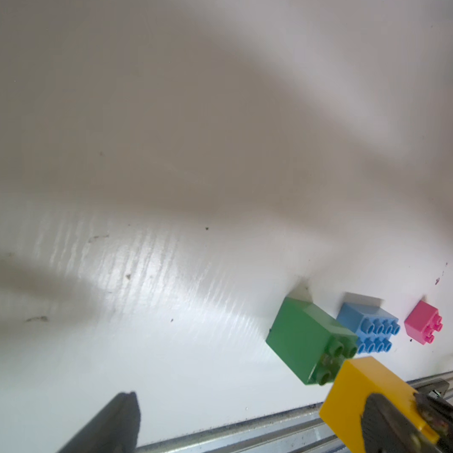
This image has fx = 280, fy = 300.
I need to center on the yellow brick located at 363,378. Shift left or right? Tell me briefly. Looks like right.
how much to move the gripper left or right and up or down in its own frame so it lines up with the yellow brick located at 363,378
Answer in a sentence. To line the gripper up with the yellow brick located at 363,378 in its own frame, it should move 2.2 inches right and 1.2 inches down.
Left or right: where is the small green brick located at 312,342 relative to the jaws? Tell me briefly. Should be right.
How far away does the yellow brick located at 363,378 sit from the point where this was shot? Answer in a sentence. Its depth is about 5.6 inches.
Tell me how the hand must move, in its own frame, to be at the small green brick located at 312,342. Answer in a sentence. Move the gripper 1.4 inches right, 1.2 inches down and 2.3 inches forward.
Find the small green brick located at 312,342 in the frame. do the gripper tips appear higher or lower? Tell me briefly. In the frame, the gripper tips appear lower than the small green brick located at 312,342.
